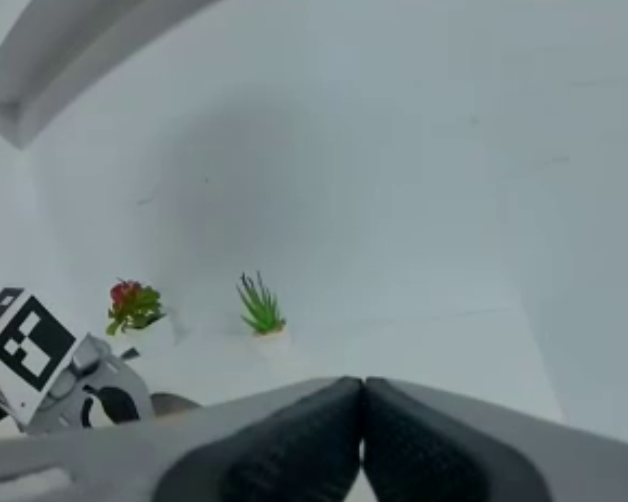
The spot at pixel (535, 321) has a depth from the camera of 40.7 cm.
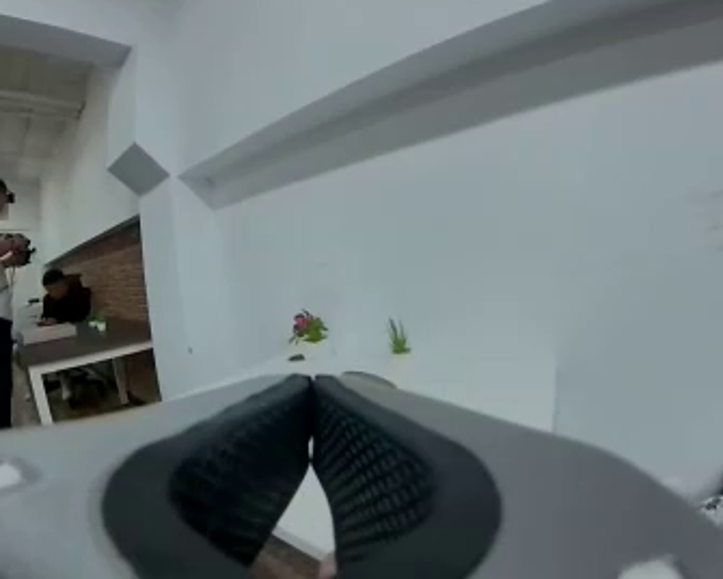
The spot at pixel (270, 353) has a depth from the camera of 127.1 cm.
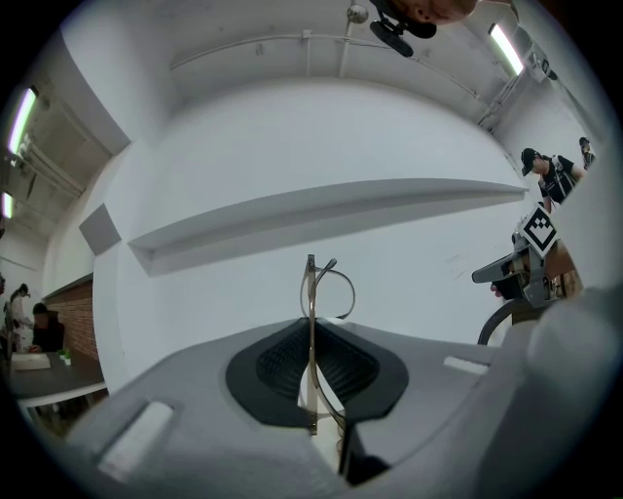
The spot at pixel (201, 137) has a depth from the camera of 65.0 cm.
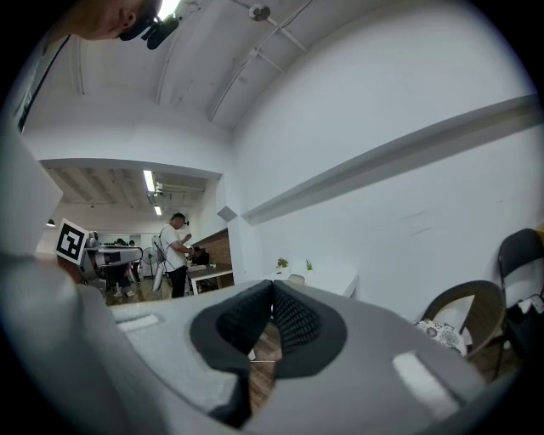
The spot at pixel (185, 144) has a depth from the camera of 151.8 cm.
